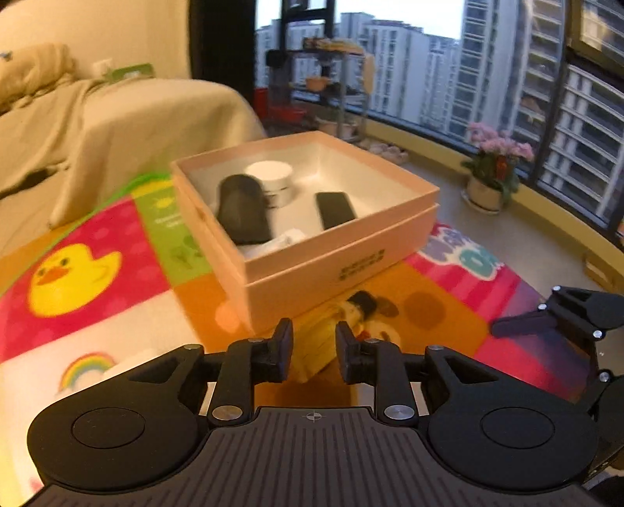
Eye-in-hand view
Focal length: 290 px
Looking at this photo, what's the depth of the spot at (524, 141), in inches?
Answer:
57.6 in
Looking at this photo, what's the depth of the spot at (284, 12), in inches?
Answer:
85.2 in
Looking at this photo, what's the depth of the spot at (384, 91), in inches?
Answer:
83.1 in
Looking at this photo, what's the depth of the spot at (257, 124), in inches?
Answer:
16.9 in
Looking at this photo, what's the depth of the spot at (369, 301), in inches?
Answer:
8.3 in
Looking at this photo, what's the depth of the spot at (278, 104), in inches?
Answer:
99.0 in
